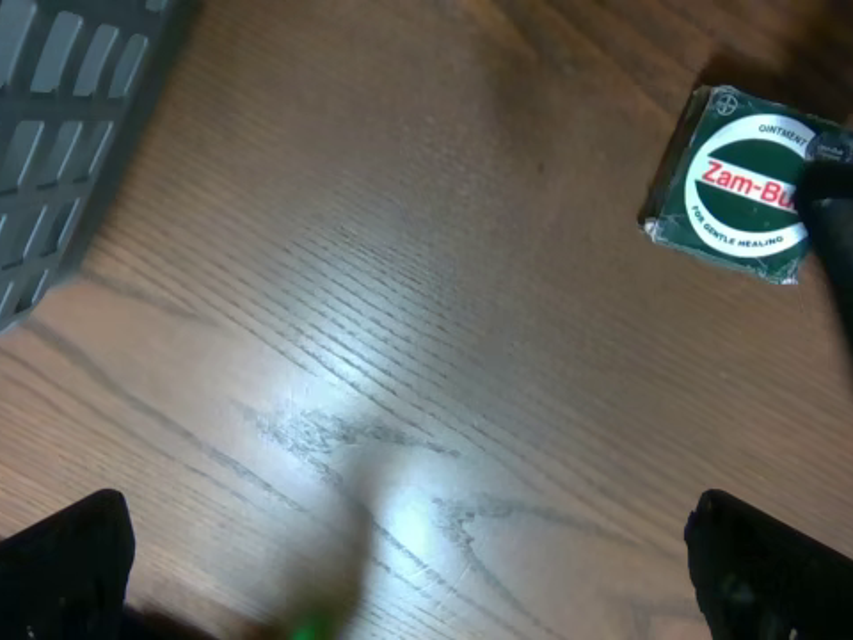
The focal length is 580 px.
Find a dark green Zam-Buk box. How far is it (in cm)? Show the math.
Pixel: (722, 214)
Opposite edges: (724, 266), (781, 105)
Apparent span = √((781 − 724)² + (266 − 105)²) = 171 px
Physical span ≈ 6.4 cm
Distance from the camera = focal length × physical span ÷ apparent span = 580 × 6.4 ÷ 171 = 21.7 cm
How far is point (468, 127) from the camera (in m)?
0.261
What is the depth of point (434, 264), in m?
0.280
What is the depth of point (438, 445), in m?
0.305
